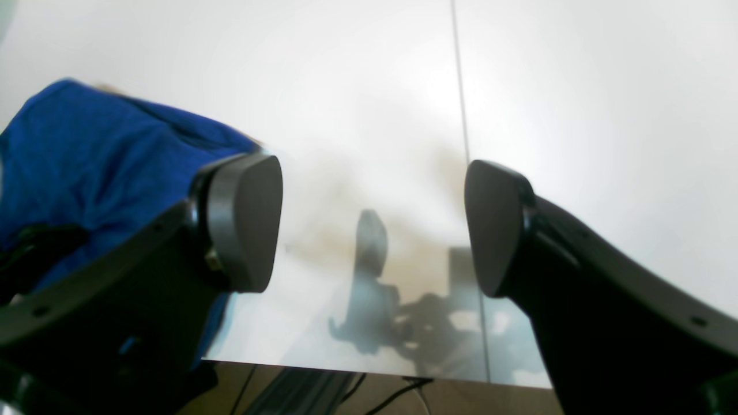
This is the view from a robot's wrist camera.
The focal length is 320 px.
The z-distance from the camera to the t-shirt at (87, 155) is 28 centimetres.
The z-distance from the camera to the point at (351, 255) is 24 centimetres.
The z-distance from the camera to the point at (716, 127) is 17 centimetres.
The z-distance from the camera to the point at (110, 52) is 28 centimetres.
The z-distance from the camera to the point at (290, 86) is 23 centimetres.
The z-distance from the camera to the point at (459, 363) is 22 centimetres.
